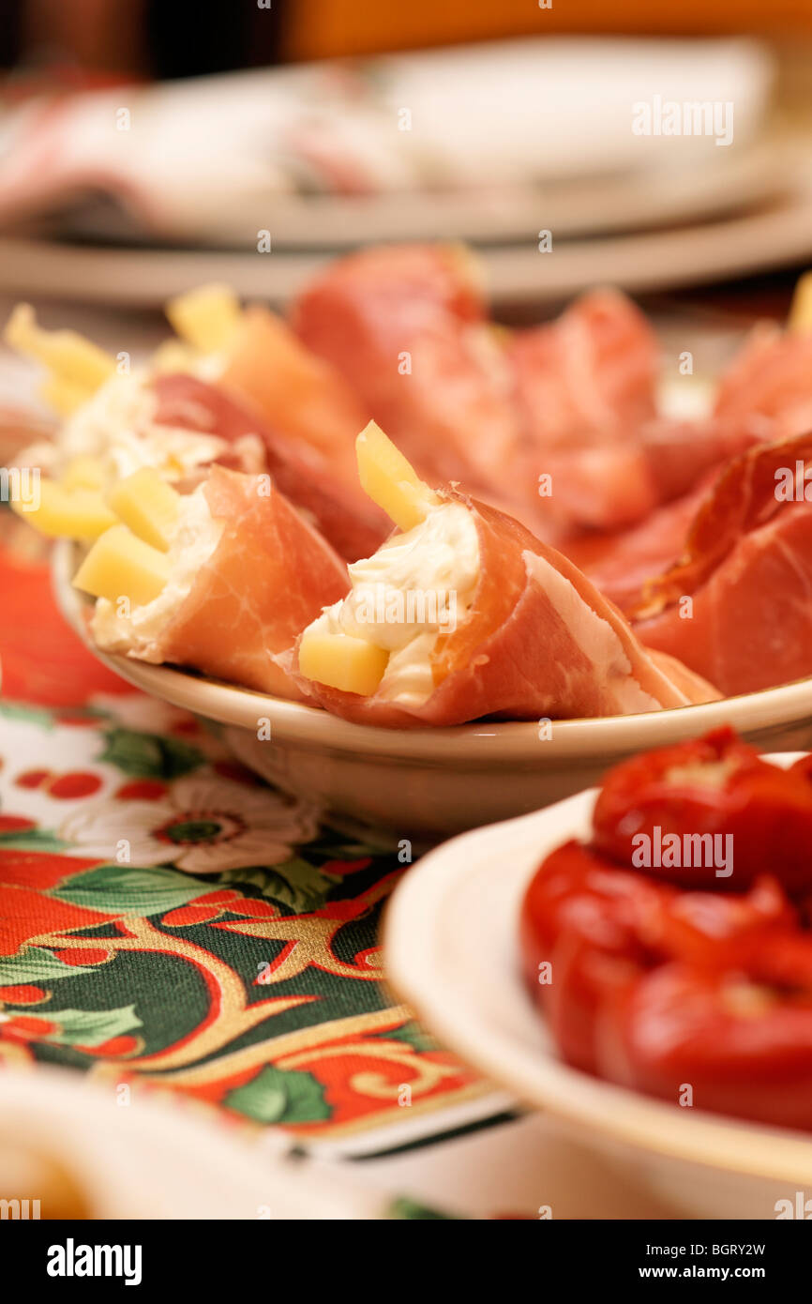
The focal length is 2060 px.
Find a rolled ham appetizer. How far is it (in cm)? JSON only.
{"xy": [473, 622], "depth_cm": 41.4}
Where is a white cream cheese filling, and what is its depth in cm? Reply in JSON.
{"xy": [412, 598], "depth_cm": 41.4}
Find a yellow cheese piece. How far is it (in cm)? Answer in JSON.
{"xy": [391, 478], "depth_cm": 42.4}
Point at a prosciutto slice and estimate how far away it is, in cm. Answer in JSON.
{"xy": [528, 645], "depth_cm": 42.0}
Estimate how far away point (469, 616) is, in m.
0.414
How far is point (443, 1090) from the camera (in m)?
0.385
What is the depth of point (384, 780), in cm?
44.6
